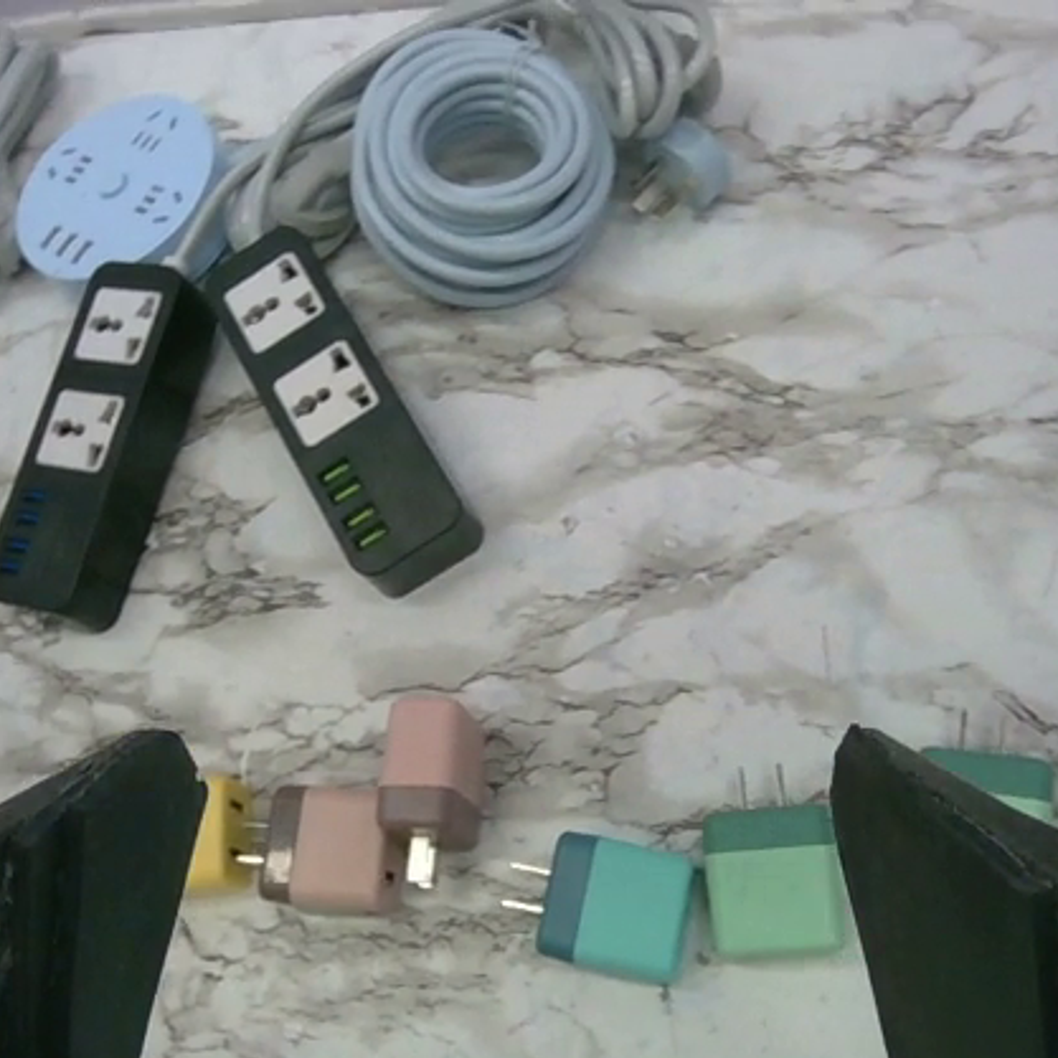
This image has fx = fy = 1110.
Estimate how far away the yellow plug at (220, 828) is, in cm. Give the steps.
Actual size ≈ 4.1 cm
Edges: (220, 775), (220, 889)
Size in the image = 889 - 775 = 114 px
Depth = focal length × actual size / size in the image = 1110 × 4.1 / 114 = 39.9 cm
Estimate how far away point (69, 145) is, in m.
0.539
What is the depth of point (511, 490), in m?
0.448
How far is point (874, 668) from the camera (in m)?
0.390
